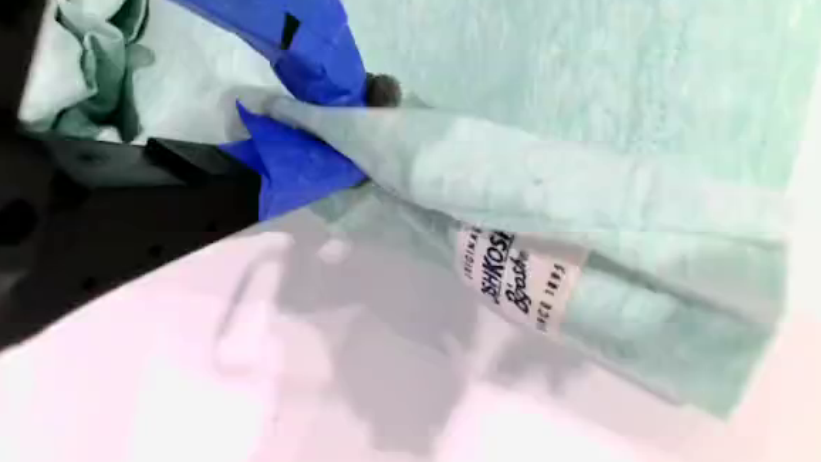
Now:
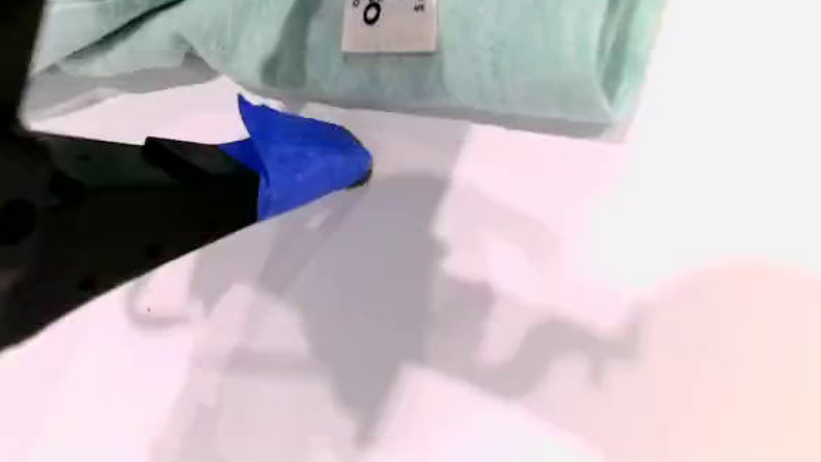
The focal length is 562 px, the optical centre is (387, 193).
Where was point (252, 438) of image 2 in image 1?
out of view
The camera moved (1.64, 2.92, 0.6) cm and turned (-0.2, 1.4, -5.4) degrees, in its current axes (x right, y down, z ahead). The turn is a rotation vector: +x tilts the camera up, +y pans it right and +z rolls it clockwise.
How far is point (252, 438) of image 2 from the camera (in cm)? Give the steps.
Same point in image 1: out of view, so can't triangulate
Depth by eye ≈ 11.2 cm
